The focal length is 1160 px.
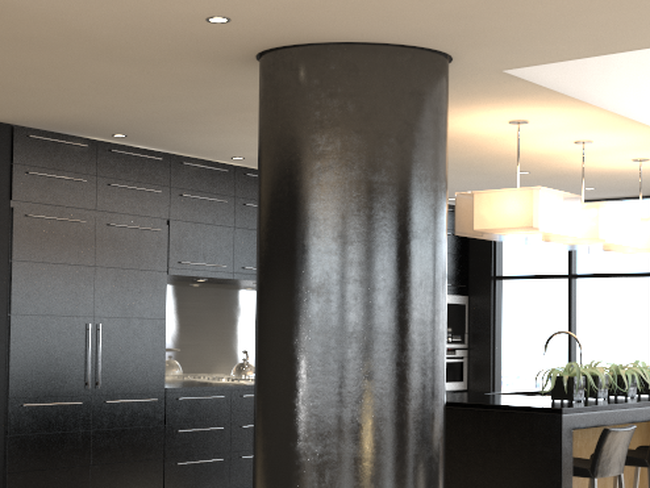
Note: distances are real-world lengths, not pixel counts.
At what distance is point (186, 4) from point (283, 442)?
195 cm

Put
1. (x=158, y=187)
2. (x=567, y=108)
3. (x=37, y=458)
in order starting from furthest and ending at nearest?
1. (x=158, y=187)
2. (x=37, y=458)
3. (x=567, y=108)

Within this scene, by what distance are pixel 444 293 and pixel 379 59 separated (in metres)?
1.11

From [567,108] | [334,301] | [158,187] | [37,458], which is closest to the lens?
[334,301]

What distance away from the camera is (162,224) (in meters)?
8.29

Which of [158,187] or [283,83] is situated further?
[158,187]

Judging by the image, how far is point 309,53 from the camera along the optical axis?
5279 millimetres

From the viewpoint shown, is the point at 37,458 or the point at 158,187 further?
the point at 158,187

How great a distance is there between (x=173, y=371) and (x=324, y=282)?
436cm

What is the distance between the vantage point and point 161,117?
277 inches

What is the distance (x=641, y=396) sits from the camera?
25.6 ft

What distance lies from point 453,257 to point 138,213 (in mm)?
4298

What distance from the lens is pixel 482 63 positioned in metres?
5.69

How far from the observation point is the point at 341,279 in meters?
5.18

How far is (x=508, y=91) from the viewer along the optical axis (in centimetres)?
632

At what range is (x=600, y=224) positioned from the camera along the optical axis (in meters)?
7.50

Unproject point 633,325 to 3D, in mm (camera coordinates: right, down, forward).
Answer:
(2775, 746, 10853)

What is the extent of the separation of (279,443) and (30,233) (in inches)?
113

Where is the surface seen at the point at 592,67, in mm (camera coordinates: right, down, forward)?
(1474, -974, 6689)

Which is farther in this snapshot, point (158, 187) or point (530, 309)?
point (530, 309)

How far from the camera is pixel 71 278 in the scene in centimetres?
755

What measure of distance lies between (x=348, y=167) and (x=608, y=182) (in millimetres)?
5184

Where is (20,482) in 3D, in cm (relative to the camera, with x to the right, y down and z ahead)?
(-192, 150, 714)
